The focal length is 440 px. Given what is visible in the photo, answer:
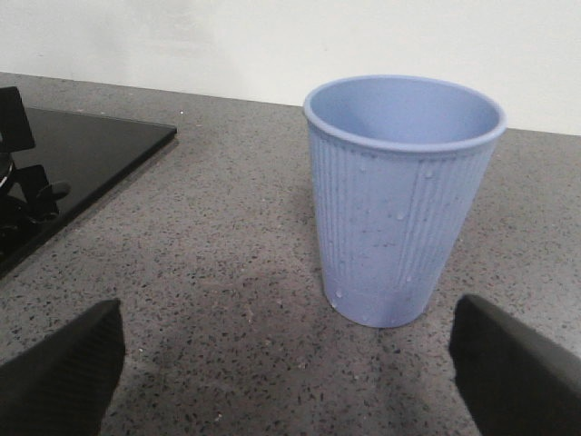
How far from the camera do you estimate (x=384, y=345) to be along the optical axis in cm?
21.3

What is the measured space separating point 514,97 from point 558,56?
4.6 cm

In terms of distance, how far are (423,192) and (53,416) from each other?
0.12m

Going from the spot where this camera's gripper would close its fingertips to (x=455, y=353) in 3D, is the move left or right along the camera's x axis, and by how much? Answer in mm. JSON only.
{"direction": "right", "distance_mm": 41}

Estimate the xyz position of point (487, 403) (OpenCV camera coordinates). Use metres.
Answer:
(0.043, 0.044, 0.101)

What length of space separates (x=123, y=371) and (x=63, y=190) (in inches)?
6.70

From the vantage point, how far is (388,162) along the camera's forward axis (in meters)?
0.15

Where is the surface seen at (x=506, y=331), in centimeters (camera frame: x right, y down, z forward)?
(4.4, 2.5, 9.3)

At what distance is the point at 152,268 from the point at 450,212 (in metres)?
0.17

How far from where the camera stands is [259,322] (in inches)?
8.87

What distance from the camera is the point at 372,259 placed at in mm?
182

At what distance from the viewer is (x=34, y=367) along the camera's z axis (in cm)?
8.1

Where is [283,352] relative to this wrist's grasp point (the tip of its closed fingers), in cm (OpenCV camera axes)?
(-0.5, 3.6, 9.3)

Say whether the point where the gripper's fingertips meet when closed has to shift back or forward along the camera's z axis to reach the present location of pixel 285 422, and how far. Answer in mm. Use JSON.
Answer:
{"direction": "forward", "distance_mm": 65}

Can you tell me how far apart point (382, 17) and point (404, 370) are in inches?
12.70

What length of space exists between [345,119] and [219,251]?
115 millimetres

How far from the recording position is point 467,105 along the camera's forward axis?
197mm

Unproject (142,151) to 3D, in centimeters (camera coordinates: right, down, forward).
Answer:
(-12.5, -4.7, 37.0)

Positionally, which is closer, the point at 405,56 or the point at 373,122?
the point at 373,122

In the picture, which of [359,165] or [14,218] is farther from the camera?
[14,218]

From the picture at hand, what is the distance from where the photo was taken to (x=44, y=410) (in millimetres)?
79

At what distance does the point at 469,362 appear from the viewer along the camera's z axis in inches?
4.27

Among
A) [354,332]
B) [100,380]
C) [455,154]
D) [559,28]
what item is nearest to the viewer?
[100,380]

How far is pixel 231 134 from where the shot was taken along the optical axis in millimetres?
417

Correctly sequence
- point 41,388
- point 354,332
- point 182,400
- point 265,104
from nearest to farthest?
point 41,388
point 182,400
point 354,332
point 265,104

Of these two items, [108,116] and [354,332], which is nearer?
[354,332]

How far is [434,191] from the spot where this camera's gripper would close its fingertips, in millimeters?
74
